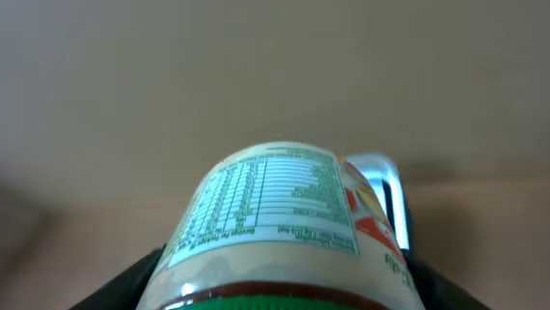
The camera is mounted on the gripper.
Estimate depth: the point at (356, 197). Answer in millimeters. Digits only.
82
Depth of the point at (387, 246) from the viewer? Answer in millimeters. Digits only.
72
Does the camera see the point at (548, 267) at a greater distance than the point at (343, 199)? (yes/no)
Yes.
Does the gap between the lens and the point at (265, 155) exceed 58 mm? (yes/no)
Yes.
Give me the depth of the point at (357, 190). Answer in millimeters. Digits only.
86
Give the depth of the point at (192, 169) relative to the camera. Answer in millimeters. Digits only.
438
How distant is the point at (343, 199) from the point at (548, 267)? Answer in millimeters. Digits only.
277
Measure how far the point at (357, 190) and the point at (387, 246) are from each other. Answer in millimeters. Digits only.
18
